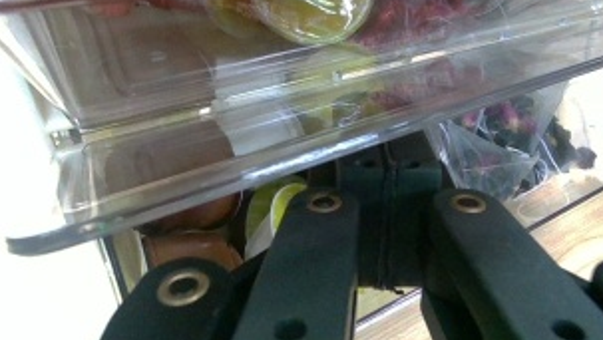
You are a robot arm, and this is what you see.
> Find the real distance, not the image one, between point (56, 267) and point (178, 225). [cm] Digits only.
10.5
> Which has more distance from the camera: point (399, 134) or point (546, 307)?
point (399, 134)
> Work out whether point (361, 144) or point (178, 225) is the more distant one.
point (178, 225)
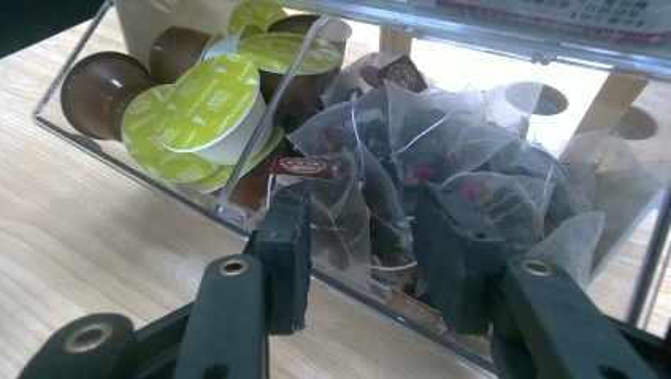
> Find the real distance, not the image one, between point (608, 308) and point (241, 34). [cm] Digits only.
23.6
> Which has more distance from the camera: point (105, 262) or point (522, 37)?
point (105, 262)
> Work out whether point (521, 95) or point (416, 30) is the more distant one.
point (521, 95)
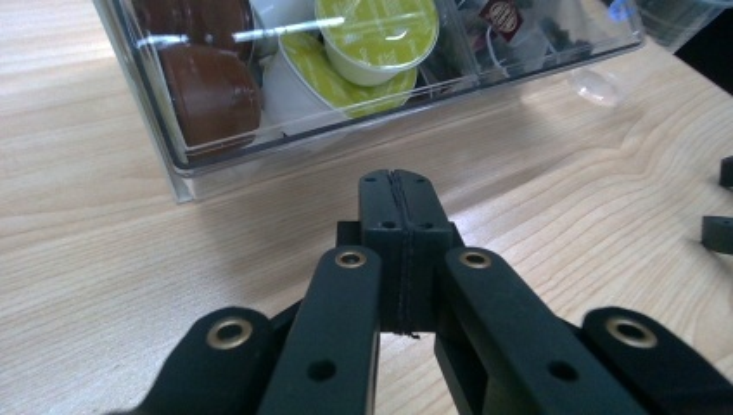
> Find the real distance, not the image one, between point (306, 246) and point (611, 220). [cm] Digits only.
19.8
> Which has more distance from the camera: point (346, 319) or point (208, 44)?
point (208, 44)
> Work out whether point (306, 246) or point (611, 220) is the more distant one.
point (611, 220)
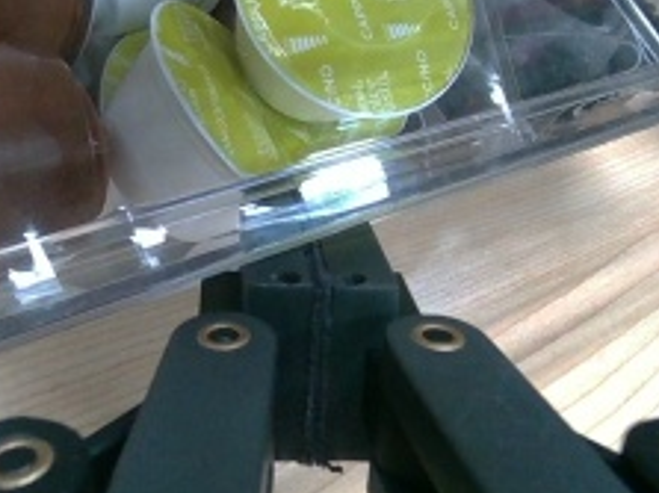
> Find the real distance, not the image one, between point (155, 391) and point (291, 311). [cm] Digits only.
2.6
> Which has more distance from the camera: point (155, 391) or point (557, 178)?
point (557, 178)
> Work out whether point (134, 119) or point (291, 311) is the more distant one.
point (134, 119)
